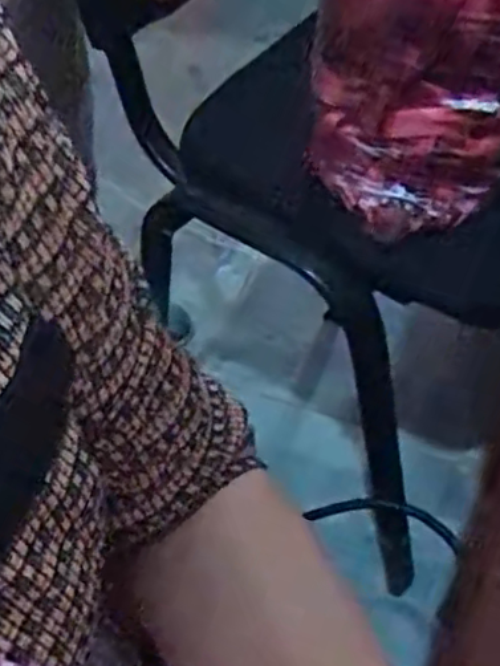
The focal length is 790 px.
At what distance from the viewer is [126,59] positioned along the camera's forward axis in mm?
730

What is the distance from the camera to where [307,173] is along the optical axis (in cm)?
65.0

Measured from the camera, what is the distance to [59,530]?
227 mm

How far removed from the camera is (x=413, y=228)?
630mm

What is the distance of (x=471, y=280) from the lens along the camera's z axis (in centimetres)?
62.8

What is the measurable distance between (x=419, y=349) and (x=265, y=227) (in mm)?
168

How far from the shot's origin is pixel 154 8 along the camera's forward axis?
0.679 metres

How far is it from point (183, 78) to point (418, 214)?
74.6 cm

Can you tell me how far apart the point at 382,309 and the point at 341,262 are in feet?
0.177

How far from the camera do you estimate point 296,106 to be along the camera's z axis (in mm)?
638

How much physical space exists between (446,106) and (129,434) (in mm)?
401

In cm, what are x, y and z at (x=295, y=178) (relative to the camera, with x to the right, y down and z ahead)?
(3.6, -12.4, 66.0)

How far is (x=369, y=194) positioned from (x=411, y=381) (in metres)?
0.178

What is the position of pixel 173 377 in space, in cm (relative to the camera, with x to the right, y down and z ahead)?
(-2.8, 1.7, 28.7)

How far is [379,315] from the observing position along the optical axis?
2.221ft

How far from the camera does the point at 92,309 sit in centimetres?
24.1

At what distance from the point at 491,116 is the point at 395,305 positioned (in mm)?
165

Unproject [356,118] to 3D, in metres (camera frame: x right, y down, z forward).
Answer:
(0.078, -0.156, 0.598)
